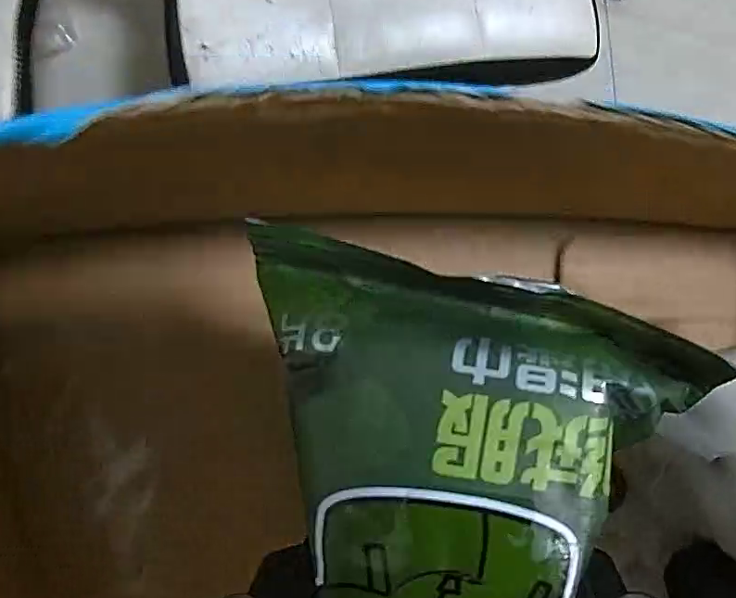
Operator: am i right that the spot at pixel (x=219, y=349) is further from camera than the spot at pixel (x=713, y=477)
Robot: Yep.
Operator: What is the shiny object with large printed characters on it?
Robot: A soft plastic packet
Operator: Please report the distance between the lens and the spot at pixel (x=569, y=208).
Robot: Approximately 165 millimeters.
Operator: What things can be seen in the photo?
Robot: A soft packet with printed writing, the inside of a brown cardboard container, part of a gripper, and a white object with black edging in the background.
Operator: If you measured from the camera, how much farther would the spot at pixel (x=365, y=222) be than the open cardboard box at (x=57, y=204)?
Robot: Approximately 59 millimeters.
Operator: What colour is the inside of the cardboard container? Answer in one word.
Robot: Brown
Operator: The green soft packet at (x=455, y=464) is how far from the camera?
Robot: Approximately 78 millimeters.
